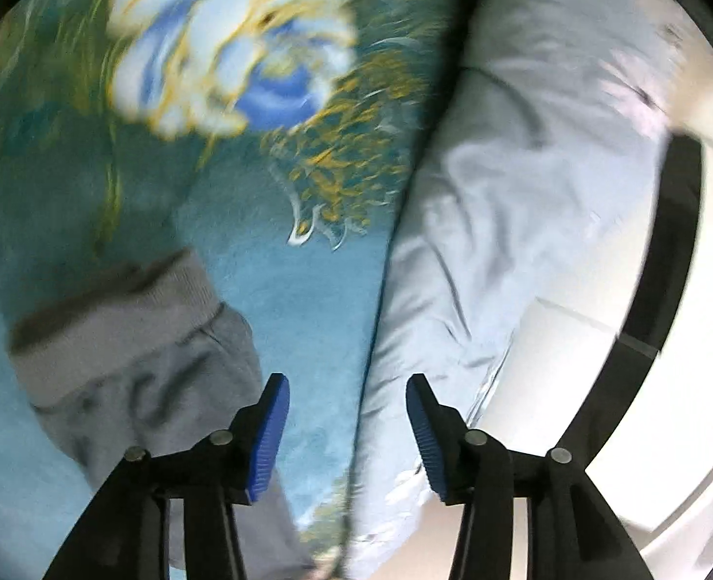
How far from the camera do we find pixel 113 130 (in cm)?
11.6

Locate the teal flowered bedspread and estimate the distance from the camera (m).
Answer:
(269,281), 0.225 m

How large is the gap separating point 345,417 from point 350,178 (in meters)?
0.29

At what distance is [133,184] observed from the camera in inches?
5.55

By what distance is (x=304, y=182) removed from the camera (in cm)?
22.3

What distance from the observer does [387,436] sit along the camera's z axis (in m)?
0.44

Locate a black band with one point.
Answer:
[660,281]

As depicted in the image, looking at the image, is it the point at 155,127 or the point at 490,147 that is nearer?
the point at 155,127

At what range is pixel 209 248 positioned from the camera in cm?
18.7

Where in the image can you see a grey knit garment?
[142,359]

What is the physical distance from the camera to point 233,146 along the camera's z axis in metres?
0.17

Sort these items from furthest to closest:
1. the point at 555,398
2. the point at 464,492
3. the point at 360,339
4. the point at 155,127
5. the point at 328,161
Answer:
the point at 555,398
the point at 360,339
the point at 328,161
the point at 155,127
the point at 464,492

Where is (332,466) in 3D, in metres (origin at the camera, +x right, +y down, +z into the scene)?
(-0.036, 0.274, 0.411)

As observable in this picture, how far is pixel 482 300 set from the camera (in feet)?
1.30

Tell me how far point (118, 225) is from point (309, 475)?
0.39 meters

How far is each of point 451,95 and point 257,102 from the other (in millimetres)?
253

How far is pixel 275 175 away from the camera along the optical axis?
0.20 m

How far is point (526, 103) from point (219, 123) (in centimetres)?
30.4

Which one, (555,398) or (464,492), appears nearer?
(464,492)

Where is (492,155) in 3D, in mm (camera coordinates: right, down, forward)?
(148, -145, 279)
